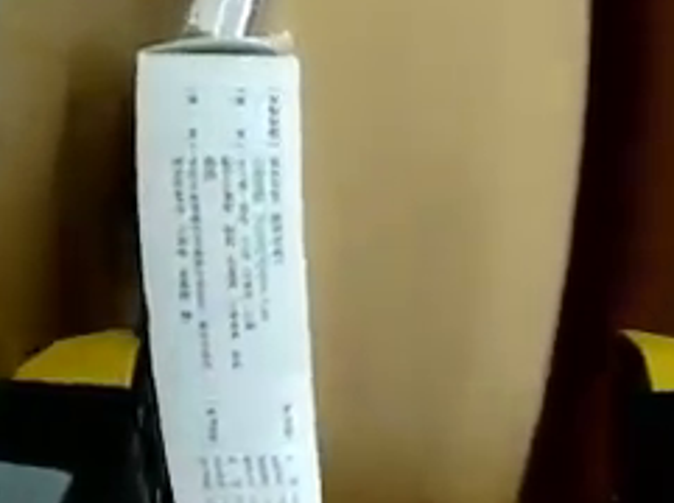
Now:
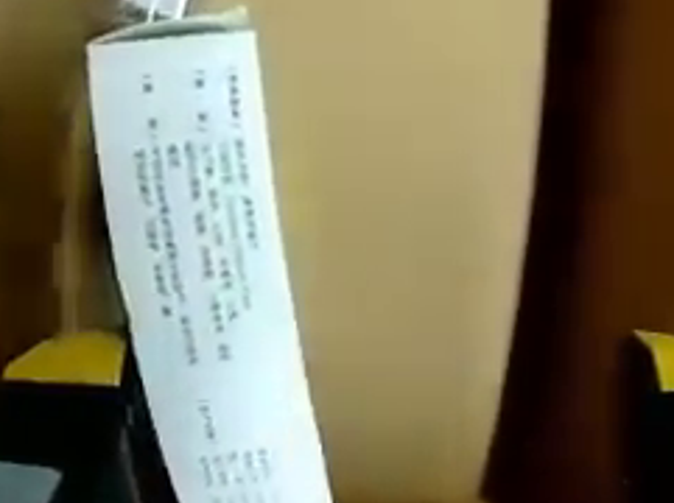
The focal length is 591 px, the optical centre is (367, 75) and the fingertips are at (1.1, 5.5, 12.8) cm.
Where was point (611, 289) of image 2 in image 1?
[645, 300]
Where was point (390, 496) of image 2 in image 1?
[428, 500]
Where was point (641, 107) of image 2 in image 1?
out of view
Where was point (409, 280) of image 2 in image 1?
[451, 293]
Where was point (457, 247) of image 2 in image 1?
[491, 260]
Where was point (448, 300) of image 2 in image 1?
[484, 310]
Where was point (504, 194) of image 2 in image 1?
[545, 212]
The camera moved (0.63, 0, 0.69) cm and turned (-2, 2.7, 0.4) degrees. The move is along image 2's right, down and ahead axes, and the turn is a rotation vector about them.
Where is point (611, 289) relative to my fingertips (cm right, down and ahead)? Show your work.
Same point in image 1: (645, 300)
Lens distortion: too large to triangulate
Depth ≈ 14.5 cm
Right of the camera ≈ 6.7 cm
Down from the camera ≈ 5.9 cm
Offset = (right, down, depth) − fingertips = (6.7, 5.9, 14.5) − (1.1, 5.5, 12.8) = (5.6, 0.4, 1.7) cm
Between the fingers? no
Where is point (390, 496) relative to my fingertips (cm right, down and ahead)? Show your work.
Same point in image 1: (428, 500)
Lens distortion: too large to triangulate
Depth ≈ 15.3 cm
Right of the camera ≈ 0.7 cm
Down from the camera ≈ 13.4 cm
Offset = (right, down, depth) − fingertips = (0.7, 13.4, 15.3) − (1.1, 5.5, 12.8) = (-0.4, 7.9, 2.5) cm
Between the fingers? no
